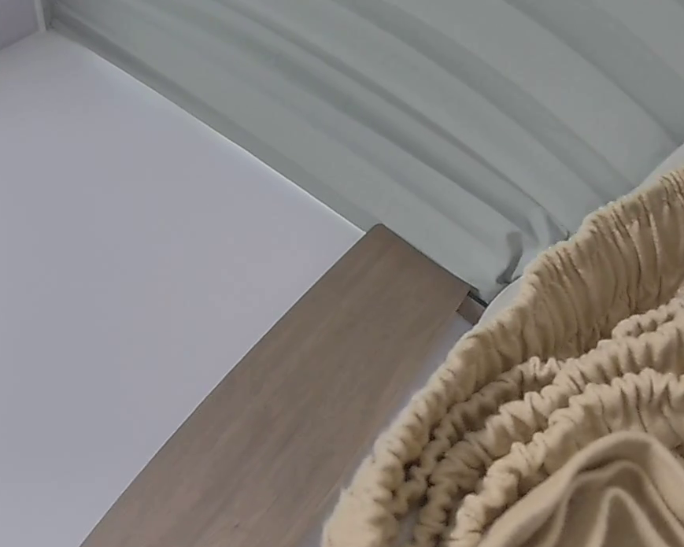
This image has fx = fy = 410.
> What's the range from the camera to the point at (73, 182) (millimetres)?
About 1314 mm
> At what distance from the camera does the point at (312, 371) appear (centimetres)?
About 106.4 cm
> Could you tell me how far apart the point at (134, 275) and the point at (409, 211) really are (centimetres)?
About 85.0 cm
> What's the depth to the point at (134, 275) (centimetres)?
About 117.9 cm
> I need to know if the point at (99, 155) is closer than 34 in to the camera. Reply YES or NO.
NO
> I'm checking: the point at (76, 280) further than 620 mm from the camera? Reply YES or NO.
YES
